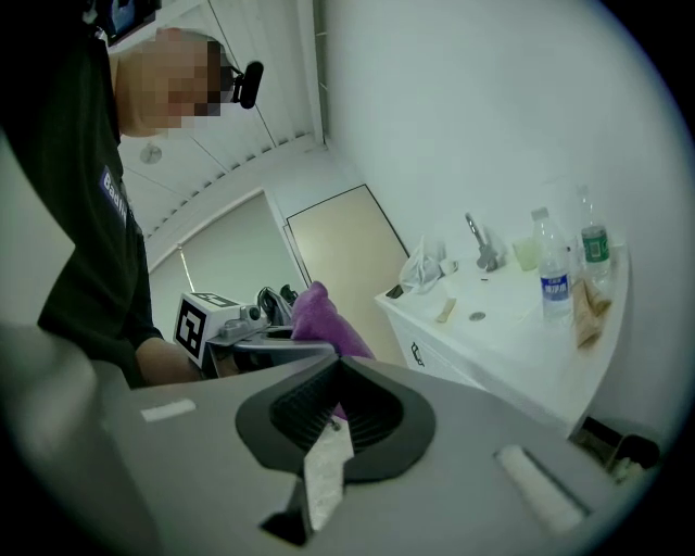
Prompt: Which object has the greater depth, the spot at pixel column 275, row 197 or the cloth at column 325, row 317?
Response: the spot at pixel column 275, row 197

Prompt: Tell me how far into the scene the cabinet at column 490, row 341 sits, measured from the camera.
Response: approx. 0.41 m

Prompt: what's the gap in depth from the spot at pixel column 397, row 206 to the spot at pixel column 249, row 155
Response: approx. 0.49 m

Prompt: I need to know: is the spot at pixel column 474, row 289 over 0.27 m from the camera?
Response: yes

